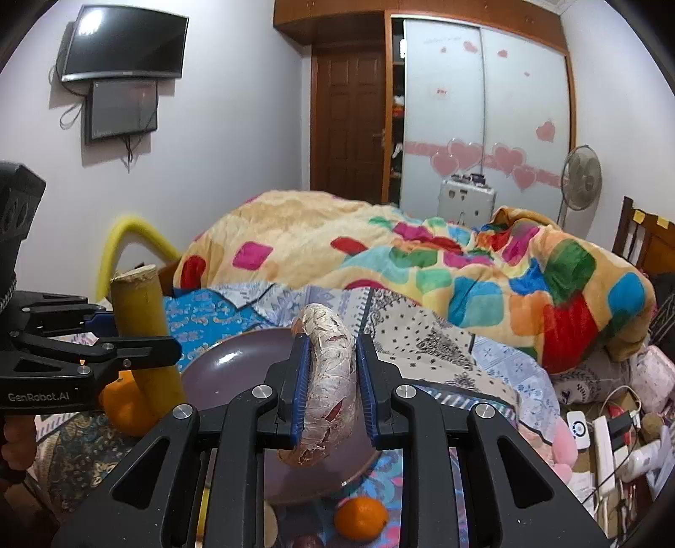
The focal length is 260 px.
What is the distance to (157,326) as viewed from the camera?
0.411 feet

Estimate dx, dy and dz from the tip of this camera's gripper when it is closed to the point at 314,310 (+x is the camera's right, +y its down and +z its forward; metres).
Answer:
(-0.009, -0.021, 0.005)

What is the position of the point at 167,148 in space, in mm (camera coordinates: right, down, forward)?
(-890, -721, 1094)

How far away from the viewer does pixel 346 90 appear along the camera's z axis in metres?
2.123

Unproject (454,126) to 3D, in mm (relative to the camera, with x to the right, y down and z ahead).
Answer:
(912, -1120, 1506)

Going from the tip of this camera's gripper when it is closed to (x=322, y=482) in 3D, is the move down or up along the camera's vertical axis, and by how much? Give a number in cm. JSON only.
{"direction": "down", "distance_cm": 9.8}

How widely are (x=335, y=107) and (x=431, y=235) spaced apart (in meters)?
2.136

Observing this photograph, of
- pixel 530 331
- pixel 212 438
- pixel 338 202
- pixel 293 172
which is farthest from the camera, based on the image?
pixel 293 172

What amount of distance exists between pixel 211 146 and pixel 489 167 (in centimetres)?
194.3

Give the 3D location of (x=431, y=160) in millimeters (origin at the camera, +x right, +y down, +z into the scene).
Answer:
(753, -883, 1695)

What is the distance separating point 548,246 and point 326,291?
0.567 metres

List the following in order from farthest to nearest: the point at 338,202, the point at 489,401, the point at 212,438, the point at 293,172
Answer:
the point at 293,172 > the point at 338,202 > the point at 489,401 > the point at 212,438

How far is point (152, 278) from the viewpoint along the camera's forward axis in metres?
0.121

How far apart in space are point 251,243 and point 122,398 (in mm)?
519

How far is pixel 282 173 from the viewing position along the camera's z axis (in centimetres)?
234.1

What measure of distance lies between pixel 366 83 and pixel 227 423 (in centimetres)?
280.3

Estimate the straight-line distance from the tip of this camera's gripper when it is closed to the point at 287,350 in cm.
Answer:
15.3

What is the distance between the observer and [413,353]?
0.312m

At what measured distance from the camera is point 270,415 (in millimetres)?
71

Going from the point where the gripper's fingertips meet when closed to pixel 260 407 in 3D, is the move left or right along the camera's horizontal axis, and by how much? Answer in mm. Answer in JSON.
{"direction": "left", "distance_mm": 22}

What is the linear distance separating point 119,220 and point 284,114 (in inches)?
71.81

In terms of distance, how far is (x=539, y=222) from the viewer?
2.303ft

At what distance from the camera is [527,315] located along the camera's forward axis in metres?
0.387

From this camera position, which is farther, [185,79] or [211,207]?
[211,207]

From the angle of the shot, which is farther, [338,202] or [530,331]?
[338,202]

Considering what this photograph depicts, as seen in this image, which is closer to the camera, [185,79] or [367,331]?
[367,331]

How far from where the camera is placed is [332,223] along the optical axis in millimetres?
787
